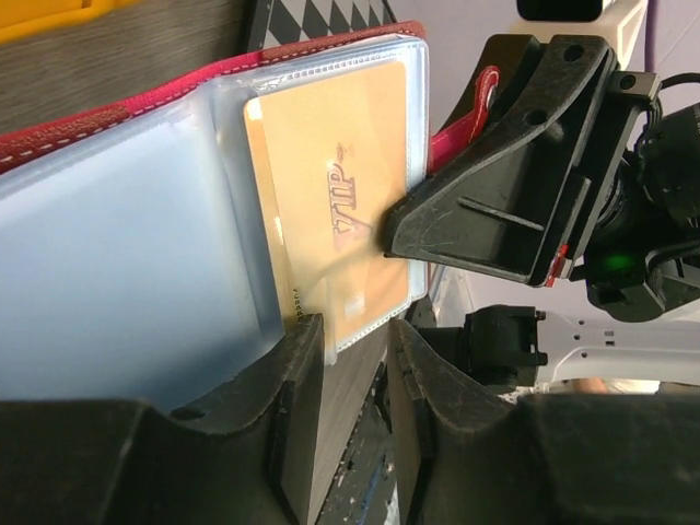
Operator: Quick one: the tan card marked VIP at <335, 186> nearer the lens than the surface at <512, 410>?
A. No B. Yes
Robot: A
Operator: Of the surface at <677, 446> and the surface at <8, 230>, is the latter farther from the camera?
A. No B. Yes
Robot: B
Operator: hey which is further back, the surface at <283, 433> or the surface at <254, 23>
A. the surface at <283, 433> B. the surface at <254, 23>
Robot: B
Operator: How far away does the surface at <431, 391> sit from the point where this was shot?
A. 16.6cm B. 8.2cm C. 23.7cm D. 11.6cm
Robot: B
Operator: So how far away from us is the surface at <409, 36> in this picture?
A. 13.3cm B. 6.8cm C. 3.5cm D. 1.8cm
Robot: A
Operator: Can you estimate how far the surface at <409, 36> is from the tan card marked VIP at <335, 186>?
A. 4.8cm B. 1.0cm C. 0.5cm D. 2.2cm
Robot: A
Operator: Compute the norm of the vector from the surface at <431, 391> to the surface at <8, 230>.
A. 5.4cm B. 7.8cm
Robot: B
